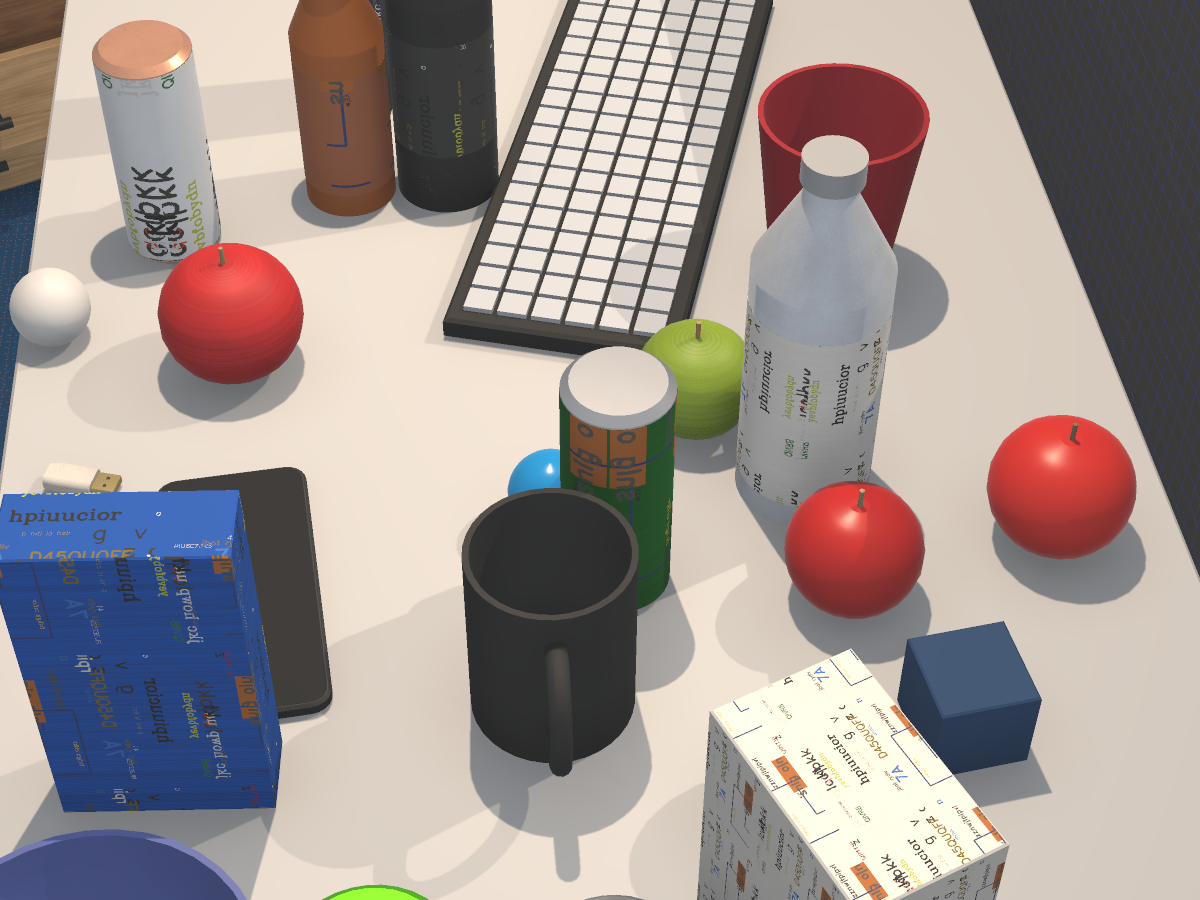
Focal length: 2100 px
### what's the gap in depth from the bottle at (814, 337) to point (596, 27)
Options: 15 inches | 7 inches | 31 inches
15 inches

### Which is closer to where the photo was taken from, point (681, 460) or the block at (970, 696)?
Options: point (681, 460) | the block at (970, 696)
the block at (970, 696)

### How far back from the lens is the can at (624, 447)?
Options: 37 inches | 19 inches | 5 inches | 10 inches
37 inches

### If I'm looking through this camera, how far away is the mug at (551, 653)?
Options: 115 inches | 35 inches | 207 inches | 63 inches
35 inches

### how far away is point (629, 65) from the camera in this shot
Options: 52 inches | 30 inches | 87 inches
52 inches

